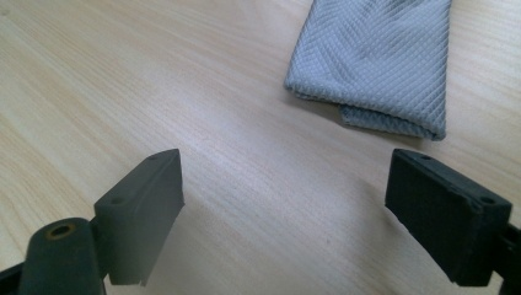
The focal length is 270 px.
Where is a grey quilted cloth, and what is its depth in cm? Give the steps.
Position in the image: (368, 65)
Edge pixels: (291, 64), (445, 70)
Size in the image = √((445 - 291)² + (70 - 64)²) = 154 px
Real size ≈ 7.2 cm
Depth = focal length × real size / size in the image = 270 × 7.2 / 154 = 12.6 cm
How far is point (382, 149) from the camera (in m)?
0.119
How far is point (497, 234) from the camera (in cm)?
5.9
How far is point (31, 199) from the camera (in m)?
0.111
